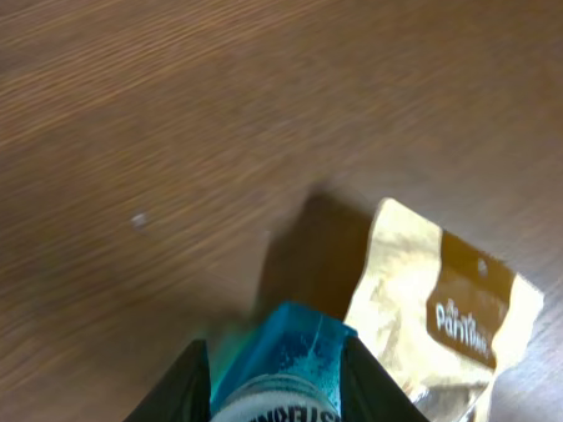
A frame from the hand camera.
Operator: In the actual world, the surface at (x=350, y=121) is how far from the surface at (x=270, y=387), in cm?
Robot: Approximately 20.8 cm.
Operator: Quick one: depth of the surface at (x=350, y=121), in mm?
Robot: Approximately 261 mm.
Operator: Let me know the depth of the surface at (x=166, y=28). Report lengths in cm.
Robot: Approximately 23.2 cm.
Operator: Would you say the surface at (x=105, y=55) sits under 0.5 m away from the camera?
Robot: Yes.
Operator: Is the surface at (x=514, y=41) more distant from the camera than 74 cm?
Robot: No.
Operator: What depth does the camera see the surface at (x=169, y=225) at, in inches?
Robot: Approximately 8.9 in.
